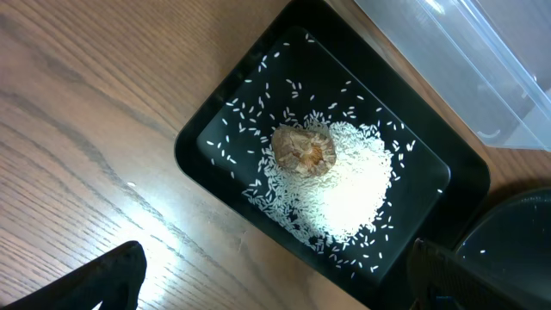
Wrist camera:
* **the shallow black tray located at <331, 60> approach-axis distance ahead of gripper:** 22.4 centimetres
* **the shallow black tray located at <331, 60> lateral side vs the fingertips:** right
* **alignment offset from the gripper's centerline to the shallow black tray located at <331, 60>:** right 5.5 centimetres and up 3.4 centimetres
